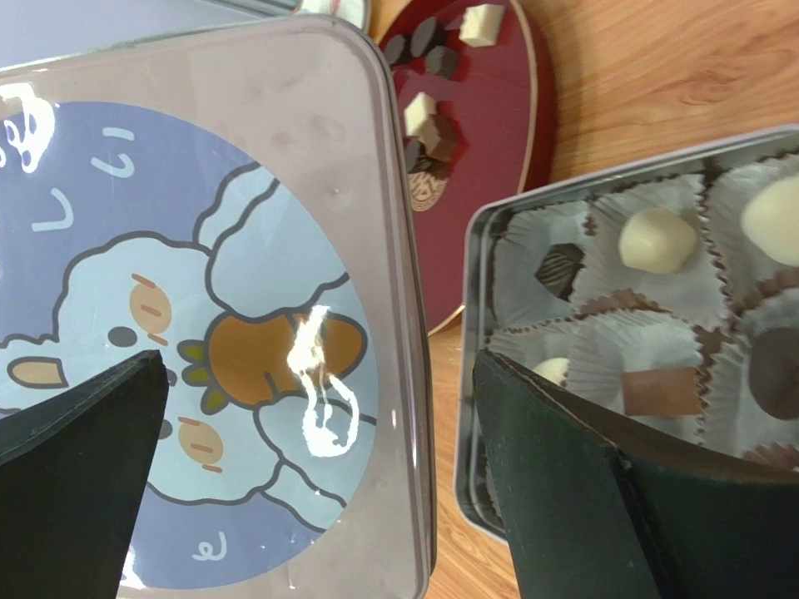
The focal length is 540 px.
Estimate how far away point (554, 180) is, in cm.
33.4
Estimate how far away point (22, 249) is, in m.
0.152
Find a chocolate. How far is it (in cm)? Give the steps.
Location: (796, 219)
Edges: (790, 265), (797, 174)
Span in pixels = √((797 − 790)² + (265 − 174)²) = 91 px
Physical span ≈ 3.3 cm
Depth = focal length × physical span / span in pixels = 540 × 3.3 / 91 = 19.6 cm
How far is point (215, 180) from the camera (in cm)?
13.4
